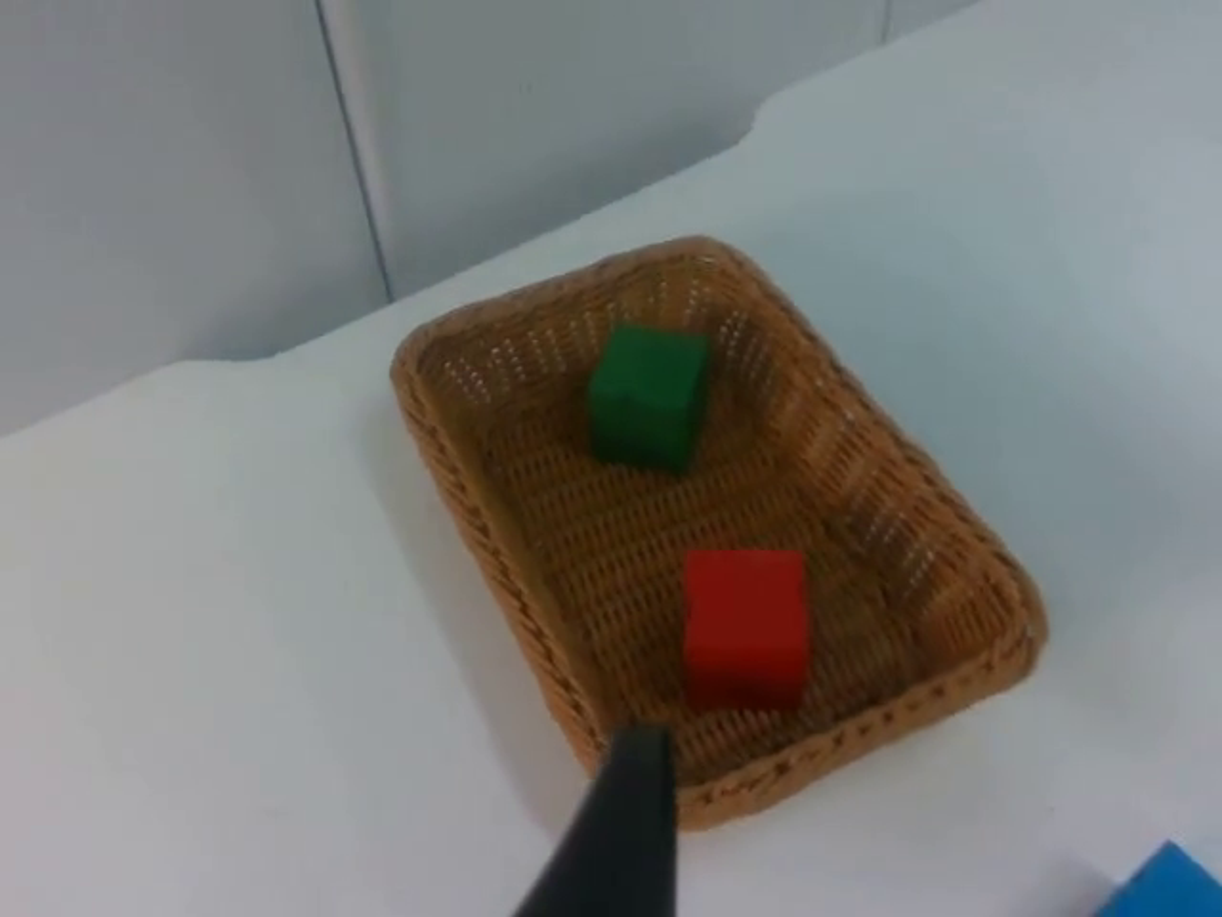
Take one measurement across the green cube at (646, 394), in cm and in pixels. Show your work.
Actual span ≈ 6.7 cm
Edges: (636, 464), (657, 329)
Span in pixels = √((657 − 636)² + (464 − 329)²) = 137 px
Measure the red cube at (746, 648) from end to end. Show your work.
Actual span ≈ 6.5 cm
Edges: (746, 551), (746, 707)
Span in pixels = 707 − 551 = 156 px
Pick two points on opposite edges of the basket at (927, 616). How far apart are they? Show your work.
Actual span ≈ 19.4 cm
Edges: (505, 612), (888, 419)
Span in pixels = √((888 − 505)² + (612 − 419)²) = 429 px
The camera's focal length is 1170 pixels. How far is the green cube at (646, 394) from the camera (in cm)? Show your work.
Distance = focal length × actual span / span in pixels = 1170 × 6.7 / 137 = 57.2 cm
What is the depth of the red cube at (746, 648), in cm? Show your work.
Distance = focal length × actual span / span in pixels = 1170 × 6.5 / 156 = 48.8 cm
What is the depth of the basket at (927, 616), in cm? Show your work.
Distance = focal length × actual span / span in pixels = 1170 × 19.4 / 429 = 52.9 cm
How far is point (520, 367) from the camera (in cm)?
59.9
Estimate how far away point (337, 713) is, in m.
0.516
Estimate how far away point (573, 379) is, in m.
0.616
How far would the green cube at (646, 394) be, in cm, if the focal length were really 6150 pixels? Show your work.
Distance = focal length × actual span / span in pixels = 6150 × 6.7 / 137 = 300.8 cm
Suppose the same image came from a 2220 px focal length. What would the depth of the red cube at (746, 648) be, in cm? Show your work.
Distance = focal length × actual span / span in pixels = 2220 × 6.5 / 156 = 92.5 cm
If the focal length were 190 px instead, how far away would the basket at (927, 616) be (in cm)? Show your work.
Distance = focal length × actual span / span in pixels = 190 × 19.4 / 429 = 8.6 cm
